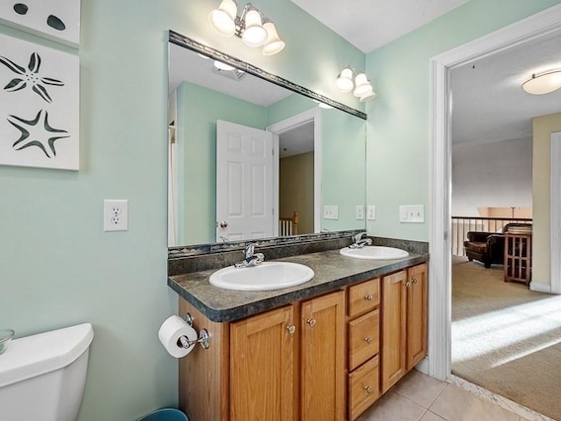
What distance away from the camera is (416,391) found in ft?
5.37

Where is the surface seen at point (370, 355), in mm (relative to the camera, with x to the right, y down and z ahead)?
(475, 761, 1377)

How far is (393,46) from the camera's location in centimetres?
203

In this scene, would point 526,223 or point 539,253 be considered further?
point 526,223

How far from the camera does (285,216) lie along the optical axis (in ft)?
5.69

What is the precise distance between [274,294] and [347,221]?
1.31m

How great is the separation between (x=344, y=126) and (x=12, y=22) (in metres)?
1.87

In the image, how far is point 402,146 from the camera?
6.49 ft

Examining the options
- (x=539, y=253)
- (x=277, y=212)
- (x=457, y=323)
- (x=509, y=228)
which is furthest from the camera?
(x=509, y=228)

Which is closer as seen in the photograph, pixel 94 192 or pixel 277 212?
pixel 94 192

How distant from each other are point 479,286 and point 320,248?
10.9ft

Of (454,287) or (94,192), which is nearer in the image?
(94,192)

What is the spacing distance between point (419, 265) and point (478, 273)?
3.81 metres

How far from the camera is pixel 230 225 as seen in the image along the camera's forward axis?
57.7 inches

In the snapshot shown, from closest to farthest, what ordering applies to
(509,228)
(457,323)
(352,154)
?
1. (352,154)
2. (457,323)
3. (509,228)

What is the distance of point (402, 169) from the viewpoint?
6.50 ft

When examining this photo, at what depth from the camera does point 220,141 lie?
4.72ft

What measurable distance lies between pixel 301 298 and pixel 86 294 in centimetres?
82

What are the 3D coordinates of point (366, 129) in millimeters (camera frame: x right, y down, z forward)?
(734, -684, 2224)

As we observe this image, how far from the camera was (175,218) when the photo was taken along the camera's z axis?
1.21 metres

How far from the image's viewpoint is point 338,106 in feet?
6.59

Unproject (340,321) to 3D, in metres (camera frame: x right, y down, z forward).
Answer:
(0.27, 0.51, 1.19)

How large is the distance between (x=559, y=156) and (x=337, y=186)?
359cm
